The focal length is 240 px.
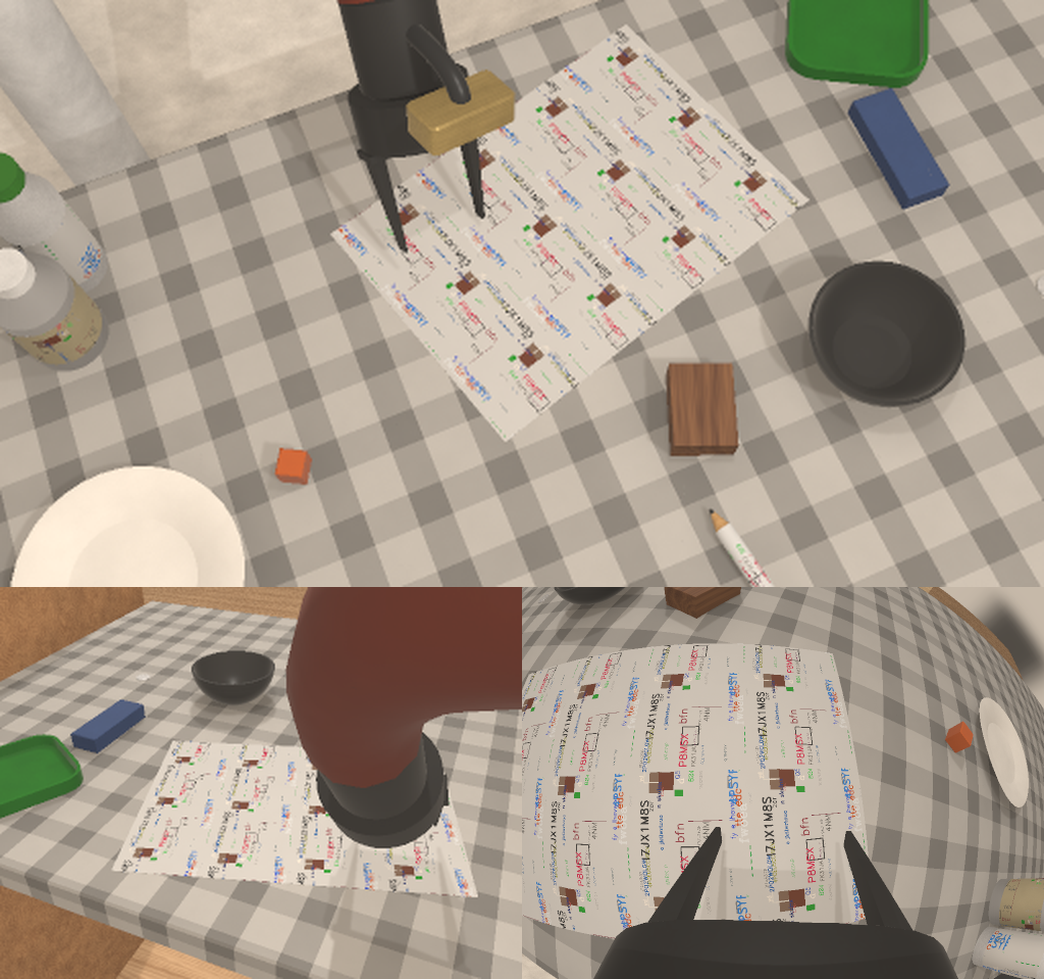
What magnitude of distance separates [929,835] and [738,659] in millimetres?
202

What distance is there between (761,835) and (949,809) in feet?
0.542

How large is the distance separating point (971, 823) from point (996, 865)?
7.8 centimetres

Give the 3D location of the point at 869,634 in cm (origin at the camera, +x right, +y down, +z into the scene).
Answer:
(9.1, -15.7, 20.5)

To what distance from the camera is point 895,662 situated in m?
0.202

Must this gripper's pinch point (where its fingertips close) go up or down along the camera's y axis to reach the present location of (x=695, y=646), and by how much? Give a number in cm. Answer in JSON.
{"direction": "up", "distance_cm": 13.4}

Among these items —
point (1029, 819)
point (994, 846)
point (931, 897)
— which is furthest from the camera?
point (1029, 819)

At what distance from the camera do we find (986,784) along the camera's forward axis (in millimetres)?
197

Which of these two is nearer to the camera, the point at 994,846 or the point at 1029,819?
the point at 994,846

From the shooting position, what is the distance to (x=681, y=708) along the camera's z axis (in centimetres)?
14.1

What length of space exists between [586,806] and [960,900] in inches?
12.04

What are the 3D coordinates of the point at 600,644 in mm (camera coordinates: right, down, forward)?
(-160, -121, 138)

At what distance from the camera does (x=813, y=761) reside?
0.152 meters

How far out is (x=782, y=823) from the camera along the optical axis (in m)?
0.139

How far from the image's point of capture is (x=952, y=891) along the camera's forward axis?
155 mm

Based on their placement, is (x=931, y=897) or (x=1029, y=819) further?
(x=1029, y=819)

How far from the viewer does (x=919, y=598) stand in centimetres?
28.4

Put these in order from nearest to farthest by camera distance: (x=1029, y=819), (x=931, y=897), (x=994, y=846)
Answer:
1. (x=931, y=897)
2. (x=994, y=846)
3. (x=1029, y=819)

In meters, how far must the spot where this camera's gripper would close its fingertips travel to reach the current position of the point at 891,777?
0.099

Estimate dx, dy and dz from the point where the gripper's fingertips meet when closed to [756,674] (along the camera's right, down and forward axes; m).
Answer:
(-0.019, -0.106, 0.042)

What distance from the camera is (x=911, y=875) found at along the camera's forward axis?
0.492 feet

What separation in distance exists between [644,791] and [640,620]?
16.2 cm

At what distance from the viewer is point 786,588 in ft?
0.651

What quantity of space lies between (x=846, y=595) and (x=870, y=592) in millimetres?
58

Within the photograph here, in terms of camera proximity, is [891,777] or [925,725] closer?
[891,777]

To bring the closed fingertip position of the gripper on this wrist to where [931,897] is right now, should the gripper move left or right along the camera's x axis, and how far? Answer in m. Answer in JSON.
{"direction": "right", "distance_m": 0.121}

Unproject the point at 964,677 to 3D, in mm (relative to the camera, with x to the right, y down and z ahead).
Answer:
(254, -148, 240)
